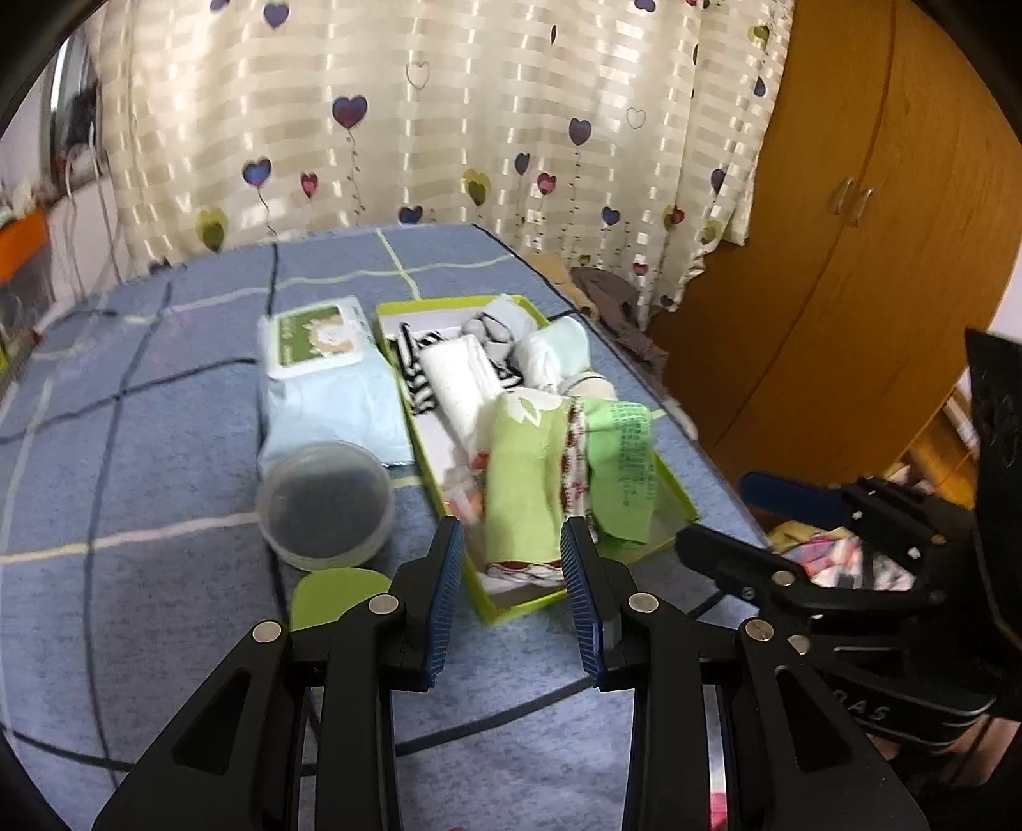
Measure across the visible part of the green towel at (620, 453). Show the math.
Physical size: about 8.3 cm
Edge pixels: (616, 401), (627, 540)
Size in pixels = sqrt((627 - 616)^2 + (540 - 401)^2) = 139 px
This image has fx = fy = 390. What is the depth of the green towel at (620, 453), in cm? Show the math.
Distance from the camera = focal length * physical size / size in pixels = 390 * 8.3 / 139 = 23.3 cm
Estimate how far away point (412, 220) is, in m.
0.617
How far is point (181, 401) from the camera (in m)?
0.250
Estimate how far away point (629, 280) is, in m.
0.939
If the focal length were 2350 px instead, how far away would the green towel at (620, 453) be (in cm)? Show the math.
Distance from the camera = focal length * physical size / size in pixels = 2350 * 8.3 / 139 = 140.3 cm
